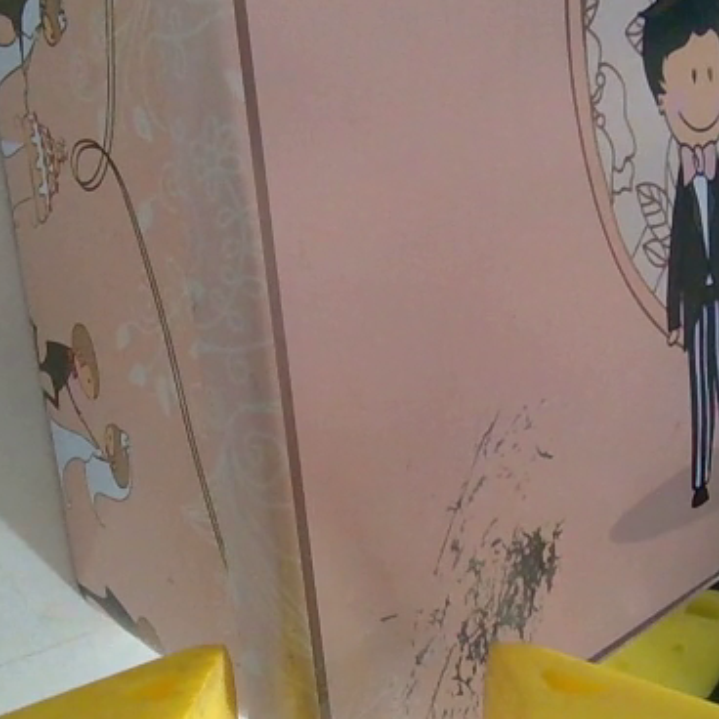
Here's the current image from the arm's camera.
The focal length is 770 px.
[request] Give the distance from the end effector fingertips to the pink tin box near column 462, row 223. Use cm.
[reply] I estimate 5.9 cm.
